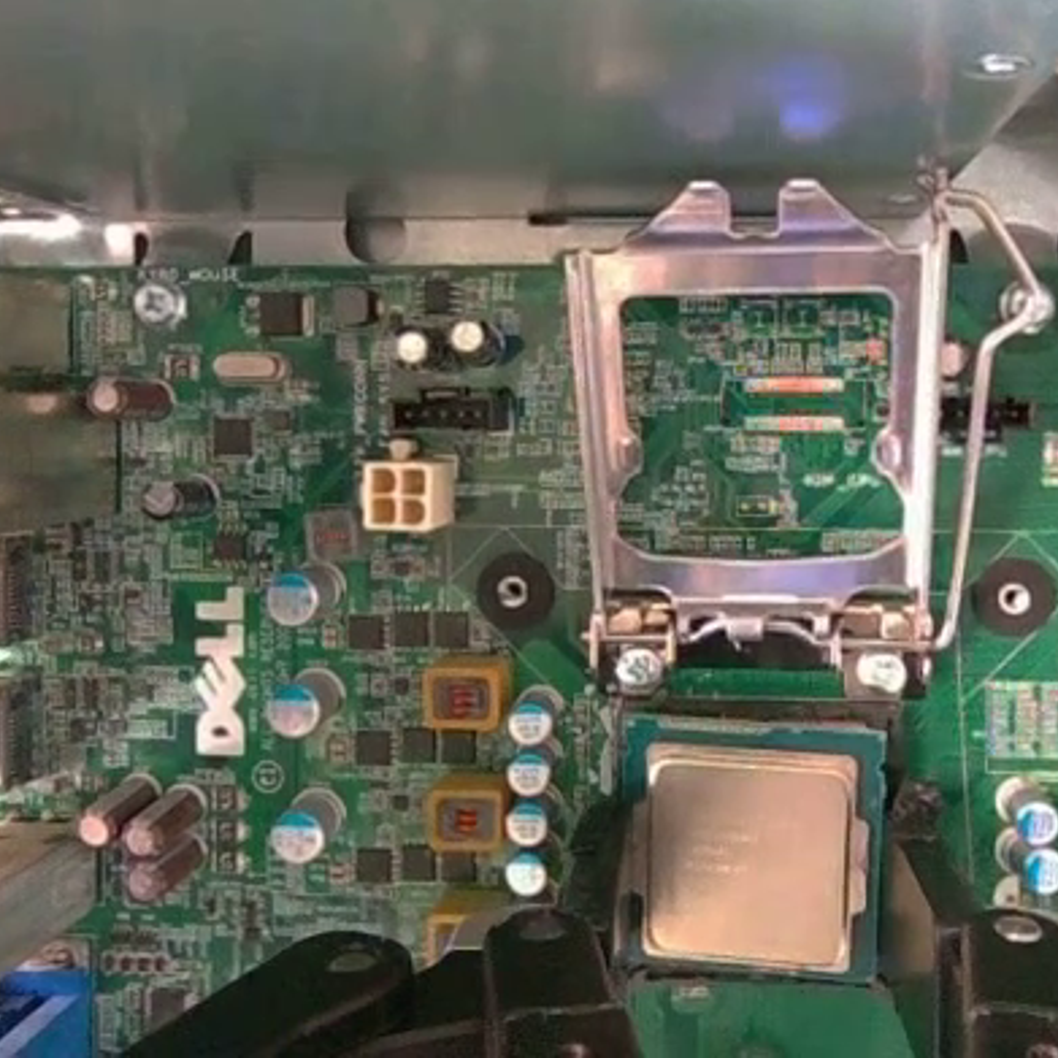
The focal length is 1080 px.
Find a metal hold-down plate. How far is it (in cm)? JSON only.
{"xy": [859, 599], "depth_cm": 15.7}
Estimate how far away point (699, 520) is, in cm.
16.3
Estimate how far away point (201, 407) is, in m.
0.166
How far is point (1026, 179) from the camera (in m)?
0.168
